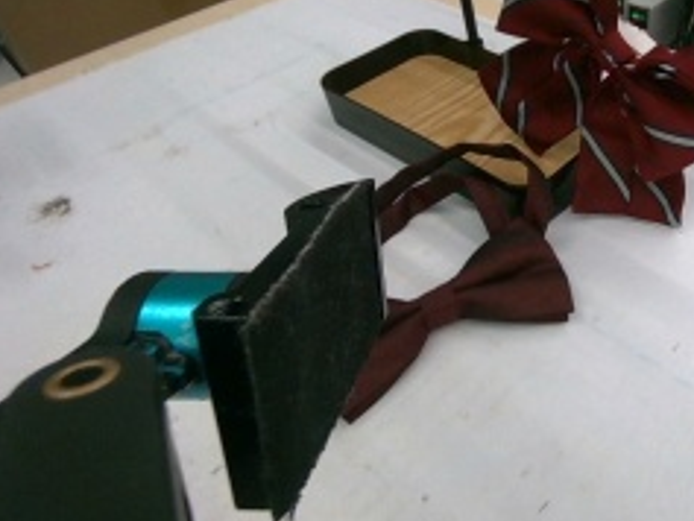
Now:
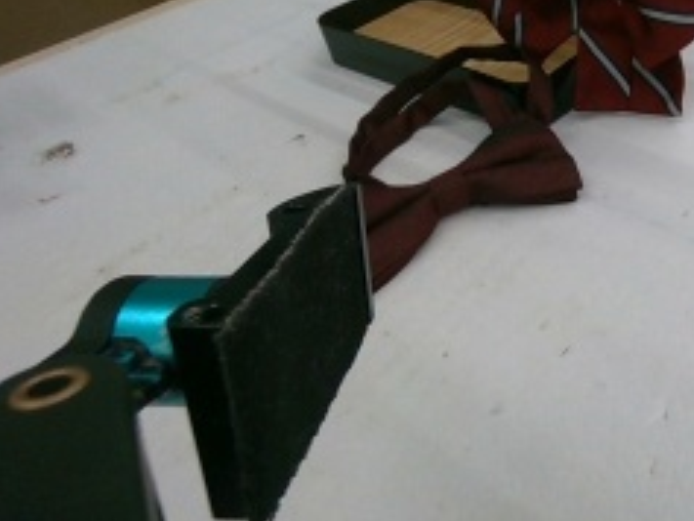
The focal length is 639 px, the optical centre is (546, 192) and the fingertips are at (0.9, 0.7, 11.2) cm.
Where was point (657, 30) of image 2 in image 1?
[660, 149]
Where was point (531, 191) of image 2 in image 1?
[522, 313]
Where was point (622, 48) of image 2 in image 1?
[624, 152]
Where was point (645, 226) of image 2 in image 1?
[633, 360]
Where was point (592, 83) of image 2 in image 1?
[592, 184]
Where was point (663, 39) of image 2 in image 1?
[666, 158]
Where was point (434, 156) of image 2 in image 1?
[429, 251]
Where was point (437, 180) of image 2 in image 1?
[428, 297]
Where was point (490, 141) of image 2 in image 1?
[484, 252]
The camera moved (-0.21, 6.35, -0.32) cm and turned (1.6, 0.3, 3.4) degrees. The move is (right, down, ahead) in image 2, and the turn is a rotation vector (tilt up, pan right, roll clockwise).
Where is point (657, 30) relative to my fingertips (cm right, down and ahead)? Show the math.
Match in image 1: (660, 149)
Lens distortion: small
Corrected for the turn = (660, 149) rotated by (-1.6, -0.3, -3.4) degrees = (654, 160)
Disparity in y = 160 − 30 = 130 px
Pixels from centre = 160 − 192 = -32 px
Depth = (focal length × move down − pixels from centre × move ahead) ÷ disparity = (639 × 6.35 − (-32) × (-0.32)) ÷ 130 = (4057.65 − 10.24) ÷ 130 = 4047.41 ÷ 130 = 31.1 cm
Right of the camera = (x − centre x) × depth ÷ focal length = (657 − 546) × 31.1 ÷ 639 = 5.4 cm
Down from the camera = (y − centre y) × depth ÷ focal length = (30 − 192) × 31.1 ÷ 639 = -7.9 cm
Offset = (right, down, depth) − fingertips = (5.4, -7.9, 31.1) − (0.9, 0.7, 11.2) = (4.5, -8.6, 19.9) cm
If I closed now, would that point be between the fingertips? no
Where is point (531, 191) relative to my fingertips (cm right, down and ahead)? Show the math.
Match in image 1: (522, 313)
Lens distortion: small
Corrected for the turn = (522, 313) rotated by (-1.6, -0.3, -3.4) degrees = (526, 333)
Disparity in y = 333 − 191 = 142 px
Pixels from centre = 333 − 192 = 141 px
Depth = (focal length × move down − pixels from centre × move ahead) ÷ disparity = (639 × 6.35 − 141 × (-0.32)) ÷ 142 = (4057.65 − (-45.12)) ÷ 142 = 4102.77 ÷ 142 = 28.9 cm
Right of the camera = (x − centre x) × depth ÷ focal length = (531 − 546) × 28.9 ÷ 639 = -0.7 cm
Down from the camera = (y − centre y) × depth ÷ focal length = (191 − 192) × 28.9 ÷ 639 = 0.0 cm
Offset = (right, down, depth) − fingertips = (-0.7, 0.0, 28.9) − (0.9, 0.7, 11.2) = (-1.6, -0.7, 17.7) cm
If I closed now, would that point be between the fingertips? no
